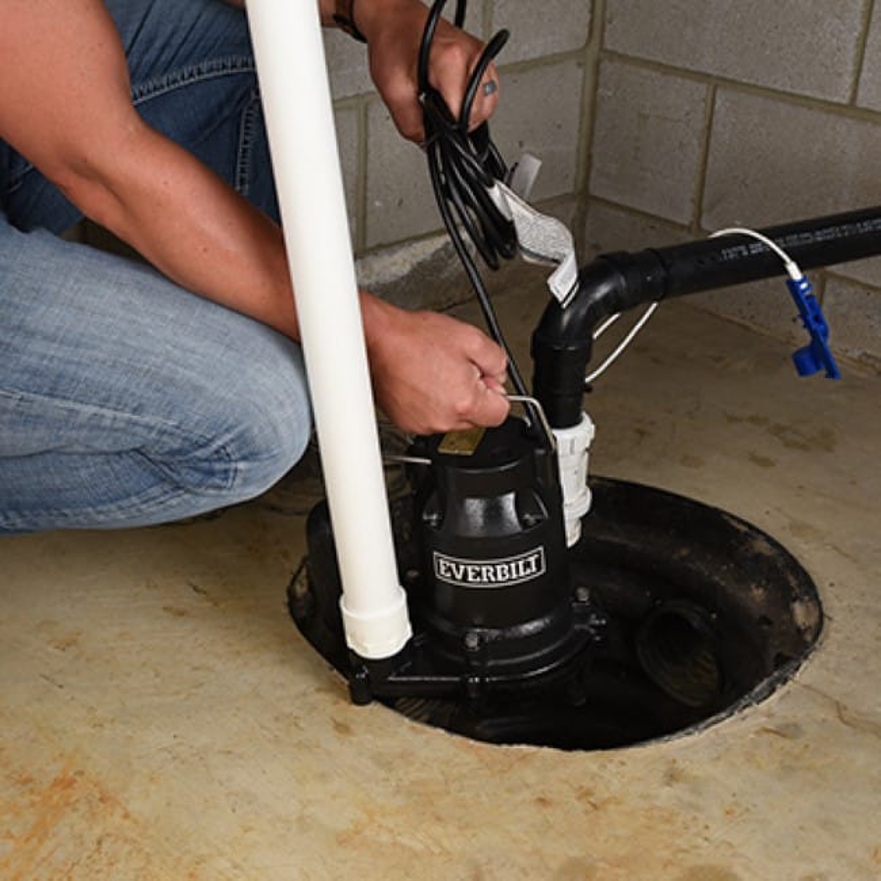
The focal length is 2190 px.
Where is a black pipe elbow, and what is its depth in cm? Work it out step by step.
Position in the image: (580, 324)
Endpoints: (540, 401), (643, 251)
Size in the image = sqrt((643 - 540)**2 + (401 - 251)**2) = 182 px
Physical size ~ 14.7 cm
Distance = focal length * physical size / size in the image = 2190 * 14.7 / 182 = 176.9 cm
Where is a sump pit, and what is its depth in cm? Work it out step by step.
Position in the image: (655, 629)
Endpoints: (330, 658), (817, 605)
Size in the image = sqrt((817 - 330)**2 + (658 - 605)**2) = 490 px
Physical size ~ 43.0 cm
Distance = focal length * physical size / size in the image = 2190 * 43.0 / 490 = 192.2 cm
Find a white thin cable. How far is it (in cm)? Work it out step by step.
Position in the image: (767, 243)
Endpoints: (719, 229), (803, 273)
Size in the image = sqrt((803 - 719)**2 + (273 - 229)**2) = 95 px
Physical size ~ 7.9 cm
Distance = focal length * physical size / size in the image = 2190 * 7.9 / 95 = 182.1 cm
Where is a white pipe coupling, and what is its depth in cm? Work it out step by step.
Position in the image: (575, 473)
Endpoints: (571, 546), (582, 414)
Size in the image = sqrt((582 - 571)**2 + (546 - 414)**2) = 132 px
Physical size ~ 10.8 cm
Distance = focal length * physical size / size in the image = 2190 * 10.8 / 132 = 179.2 cm
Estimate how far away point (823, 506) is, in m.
1.996
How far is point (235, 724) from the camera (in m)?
1.704
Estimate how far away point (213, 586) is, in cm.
187.3
